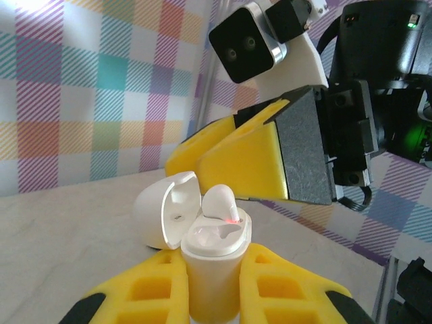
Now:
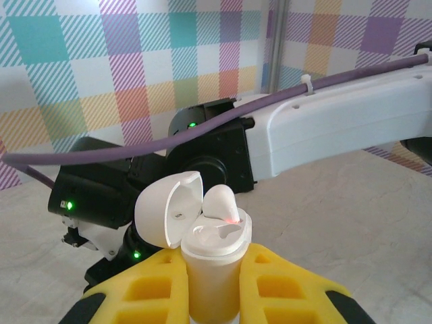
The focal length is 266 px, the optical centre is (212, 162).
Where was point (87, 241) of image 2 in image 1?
moved
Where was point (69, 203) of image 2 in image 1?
moved
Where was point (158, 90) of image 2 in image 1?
[74, 129]
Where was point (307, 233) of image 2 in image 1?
hidden
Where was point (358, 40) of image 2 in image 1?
hidden
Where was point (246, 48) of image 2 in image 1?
[175, 102]
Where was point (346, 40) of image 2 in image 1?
hidden
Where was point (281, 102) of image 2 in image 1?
moved
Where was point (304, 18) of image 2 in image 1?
[229, 87]
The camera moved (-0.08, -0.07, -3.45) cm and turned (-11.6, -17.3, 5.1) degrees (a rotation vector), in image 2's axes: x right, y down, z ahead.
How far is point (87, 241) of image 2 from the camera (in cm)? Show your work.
Same point in image 1: it moved, so can't triangulate
Depth by eye ≈ 30.0 cm
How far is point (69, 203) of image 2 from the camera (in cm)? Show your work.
Same point in image 1: it moved, so can't triangulate
Depth by eye ≈ 20.9 cm
